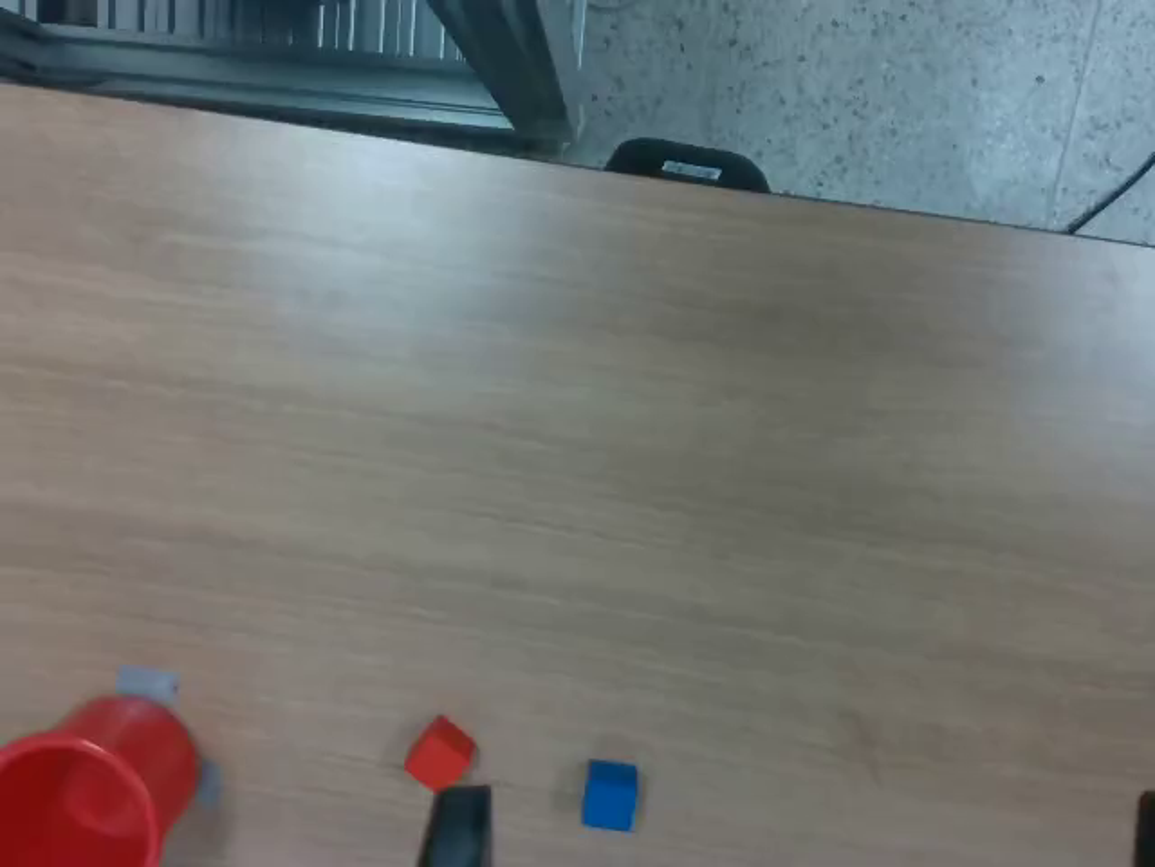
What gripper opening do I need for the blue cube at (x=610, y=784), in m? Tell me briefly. roughly 0.027 m
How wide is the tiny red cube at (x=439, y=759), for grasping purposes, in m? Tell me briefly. Best guess: 0.028 m.
